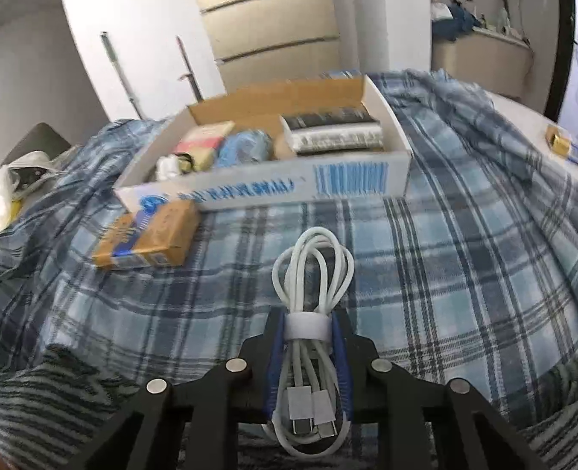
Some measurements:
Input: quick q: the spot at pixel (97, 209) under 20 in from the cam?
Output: yes
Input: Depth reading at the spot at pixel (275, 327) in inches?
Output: 3.8 in
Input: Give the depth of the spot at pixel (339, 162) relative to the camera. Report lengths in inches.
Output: 6.3 in
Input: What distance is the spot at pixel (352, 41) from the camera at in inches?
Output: 49.1 in
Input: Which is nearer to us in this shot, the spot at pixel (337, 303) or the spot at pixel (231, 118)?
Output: the spot at pixel (337, 303)
